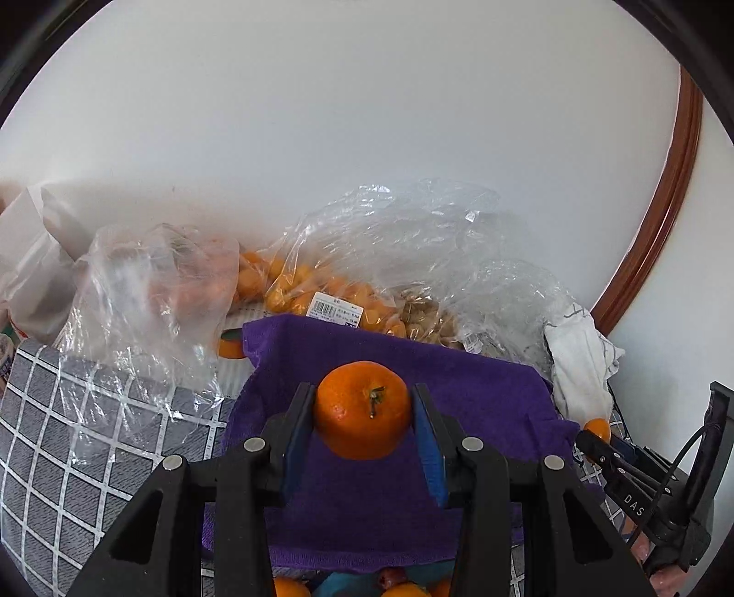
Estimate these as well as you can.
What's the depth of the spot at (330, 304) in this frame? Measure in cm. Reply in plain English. Judging by eye, the spot at (330, 304) is 30.5cm from the camera.
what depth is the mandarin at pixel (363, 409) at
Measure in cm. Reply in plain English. From the lens, the mandarin at pixel (363, 409) is about 9.8cm away.
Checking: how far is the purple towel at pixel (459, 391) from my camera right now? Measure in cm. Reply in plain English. The photo places the purple towel at pixel (459, 391) at a depth of 30.1cm.
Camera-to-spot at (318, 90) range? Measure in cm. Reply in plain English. Judging by eye, the spot at (318, 90) is 24.2cm from the camera.
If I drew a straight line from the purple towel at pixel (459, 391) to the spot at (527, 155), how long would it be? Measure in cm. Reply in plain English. Taking depth into account, the purple towel at pixel (459, 391) and the spot at (527, 155) are 34.3cm apart.
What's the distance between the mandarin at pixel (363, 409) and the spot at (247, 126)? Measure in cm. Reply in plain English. The distance from the mandarin at pixel (363, 409) to the spot at (247, 126) is 33.2cm.
